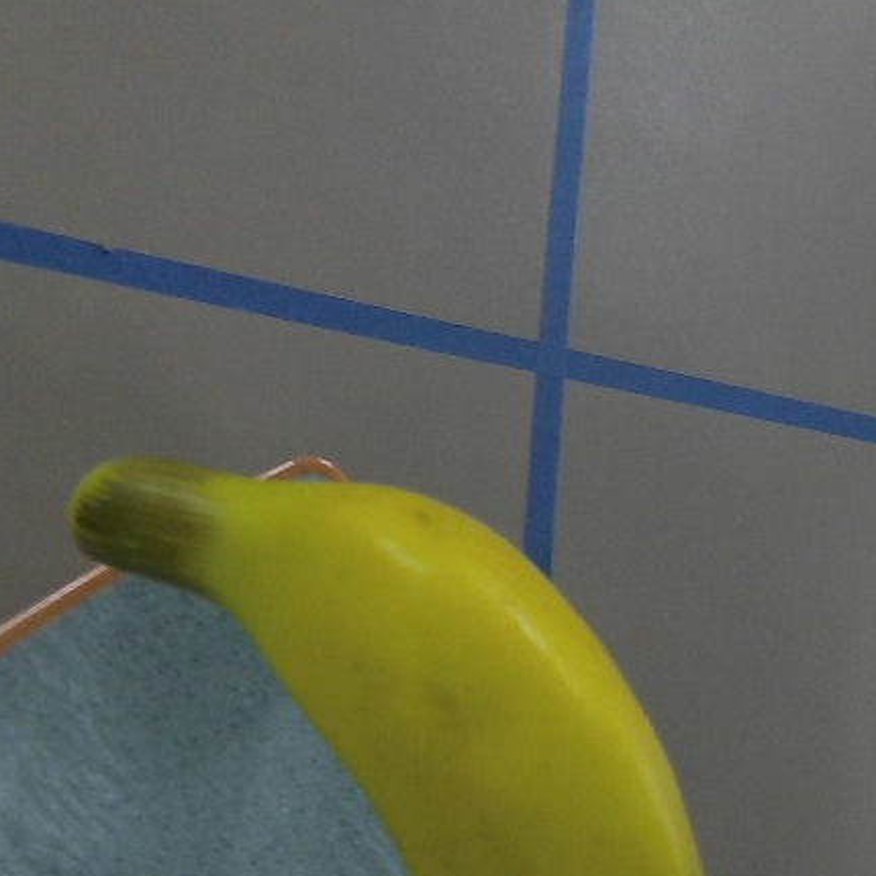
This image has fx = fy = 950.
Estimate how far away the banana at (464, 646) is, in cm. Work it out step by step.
Physical size ≈ 4.0 cm
Endpoints: (342, 757), (544, 575)
Size in the image = √((544 − 342)² + (757 − 575)²) = 272 px
Distance = focal length × physical size ÷ size in the image = 950 × 4.0 ÷ 272 = 14.0 cm
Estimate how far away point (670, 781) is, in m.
0.136
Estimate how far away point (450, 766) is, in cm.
12.9
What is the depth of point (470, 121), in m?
0.302
